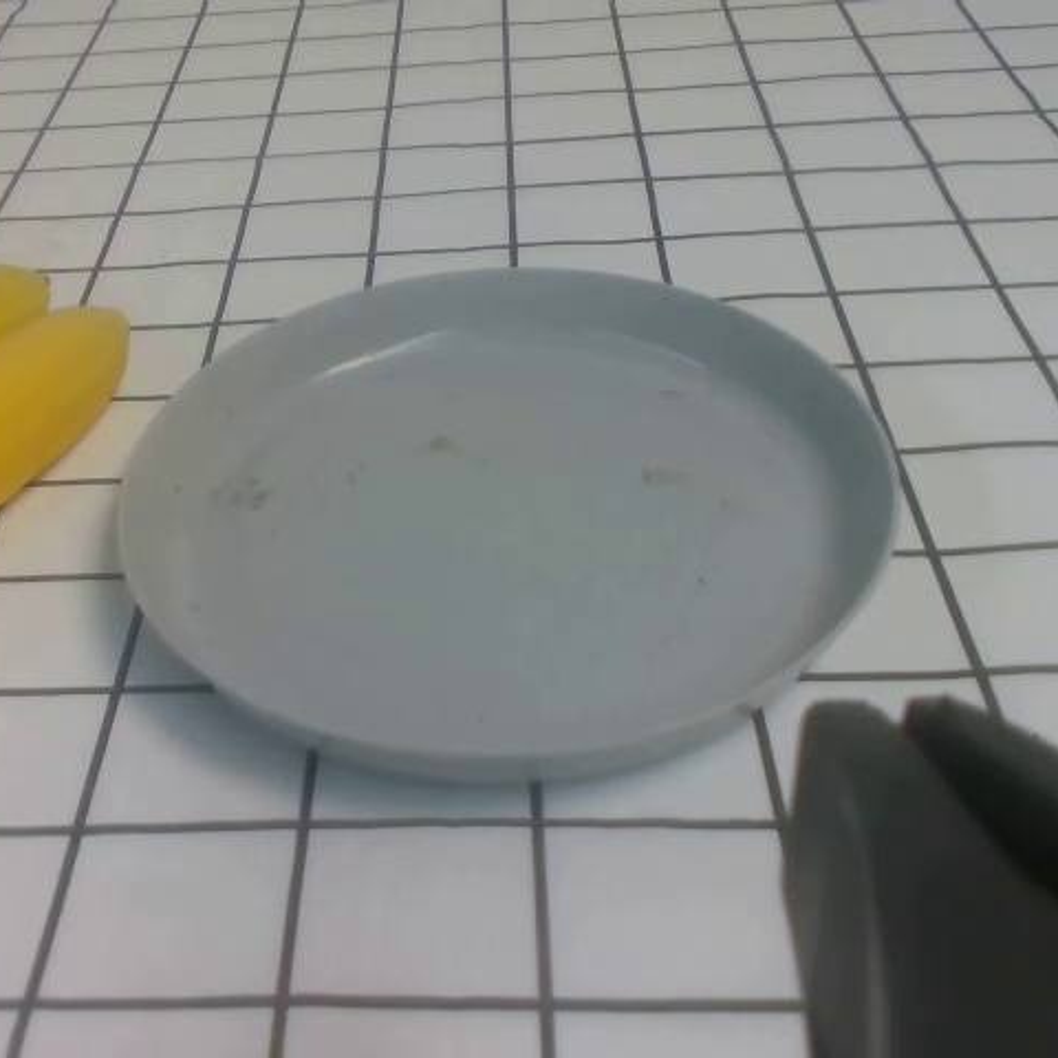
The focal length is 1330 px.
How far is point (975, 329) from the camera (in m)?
0.399
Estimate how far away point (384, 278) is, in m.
0.452
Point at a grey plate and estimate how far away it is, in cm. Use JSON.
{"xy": [505, 510], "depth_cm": 35.4}
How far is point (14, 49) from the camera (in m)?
0.647
